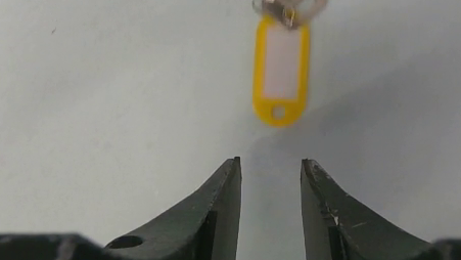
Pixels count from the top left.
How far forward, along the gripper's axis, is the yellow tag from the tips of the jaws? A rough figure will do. 5 cm
